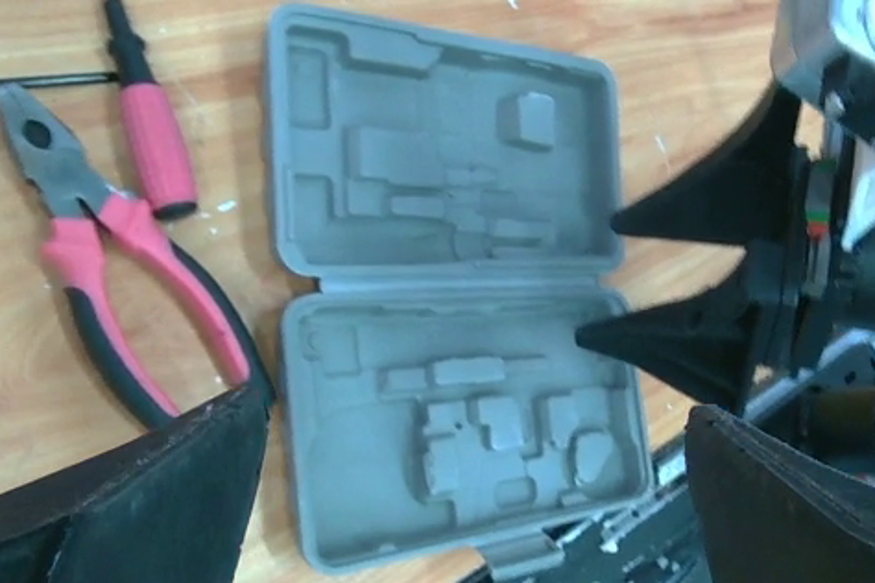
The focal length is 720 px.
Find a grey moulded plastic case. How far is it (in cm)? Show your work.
Location: (445, 165)
Edge pixels: (434, 31), (479, 549)
Size in the image = sqrt((479 - 434)^2 + (549 - 31)^2) = 520 px
Actual size: about 25.8 cm
Depth = focal length * actual size / size in the image = 720 * 25.8 / 520 = 35.7 cm
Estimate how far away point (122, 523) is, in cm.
9.1
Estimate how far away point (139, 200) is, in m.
0.290
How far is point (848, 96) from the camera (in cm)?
19.9
